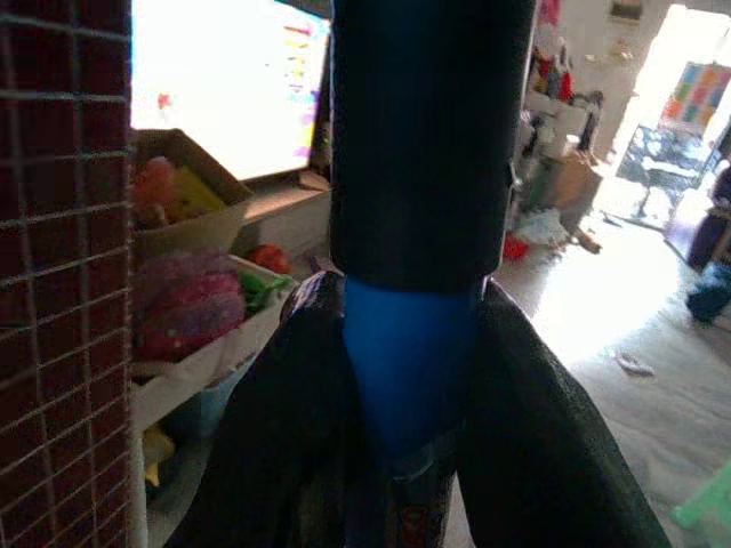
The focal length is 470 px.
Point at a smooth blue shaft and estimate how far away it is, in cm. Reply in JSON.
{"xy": [409, 341], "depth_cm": 6.3}
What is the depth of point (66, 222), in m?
0.41
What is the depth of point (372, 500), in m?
0.08
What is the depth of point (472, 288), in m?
0.06
